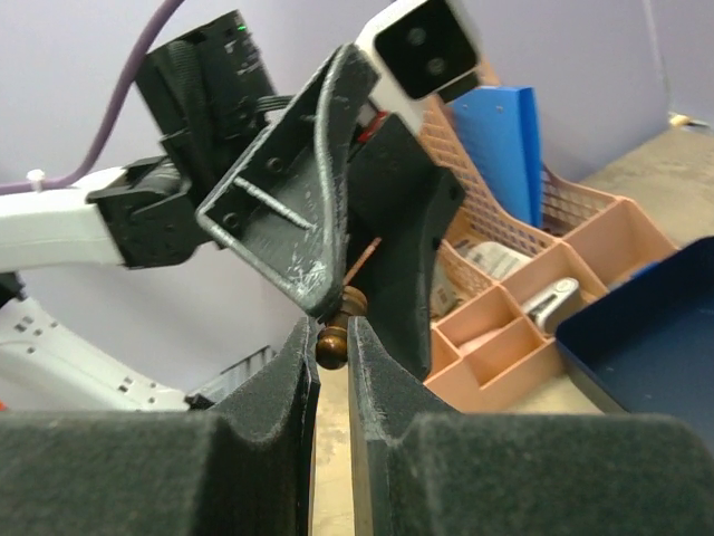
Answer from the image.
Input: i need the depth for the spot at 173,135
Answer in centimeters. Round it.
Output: It's about 27 cm away.
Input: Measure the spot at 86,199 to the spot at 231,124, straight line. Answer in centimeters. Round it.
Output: Straight line: 12 cm.
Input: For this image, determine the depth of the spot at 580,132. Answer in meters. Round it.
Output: The depth is 0.76 m.
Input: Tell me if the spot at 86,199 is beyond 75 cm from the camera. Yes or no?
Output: No.
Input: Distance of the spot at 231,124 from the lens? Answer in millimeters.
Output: Its depth is about 272 mm.
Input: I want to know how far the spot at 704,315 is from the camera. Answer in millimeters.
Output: Roughly 466 mm.
